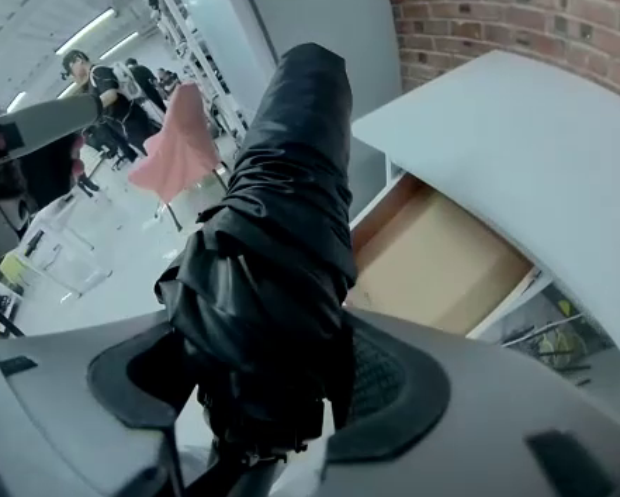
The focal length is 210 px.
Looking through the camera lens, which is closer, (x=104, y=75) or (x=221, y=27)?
(x=221, y=27)

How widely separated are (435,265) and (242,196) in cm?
43.6

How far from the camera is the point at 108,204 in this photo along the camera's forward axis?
219.9 centimetres

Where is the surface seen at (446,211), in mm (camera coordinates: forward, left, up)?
(430, -295, 66)

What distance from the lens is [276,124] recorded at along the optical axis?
109mm

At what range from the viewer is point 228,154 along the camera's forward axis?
6.679 ft

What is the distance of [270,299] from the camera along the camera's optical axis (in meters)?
0.08

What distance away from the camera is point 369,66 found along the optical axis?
55.8cm

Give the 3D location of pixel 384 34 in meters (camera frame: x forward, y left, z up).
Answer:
(0.496, -0.299, 0.691)

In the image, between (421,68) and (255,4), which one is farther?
(421,68)

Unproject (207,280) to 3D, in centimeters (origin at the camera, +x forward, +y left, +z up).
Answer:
(7.5, 3.8, -1.4)

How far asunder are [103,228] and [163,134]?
6.541 feet

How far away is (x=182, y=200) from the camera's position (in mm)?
1724

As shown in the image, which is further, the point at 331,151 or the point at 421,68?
the point at 421,68

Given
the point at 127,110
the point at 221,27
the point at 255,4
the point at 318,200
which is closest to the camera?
the point at 318,200

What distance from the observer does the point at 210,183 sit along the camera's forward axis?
1.76 m

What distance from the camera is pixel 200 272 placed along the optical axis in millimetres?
77

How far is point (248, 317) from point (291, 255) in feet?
0.10

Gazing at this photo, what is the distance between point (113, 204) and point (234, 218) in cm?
344.2

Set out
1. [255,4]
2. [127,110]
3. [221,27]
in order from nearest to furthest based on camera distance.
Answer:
[255,4] < [221,27] < [127,110]

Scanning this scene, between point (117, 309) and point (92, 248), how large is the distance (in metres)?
1.26

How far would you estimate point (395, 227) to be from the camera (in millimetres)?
466

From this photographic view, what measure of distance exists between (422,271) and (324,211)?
39.5cm
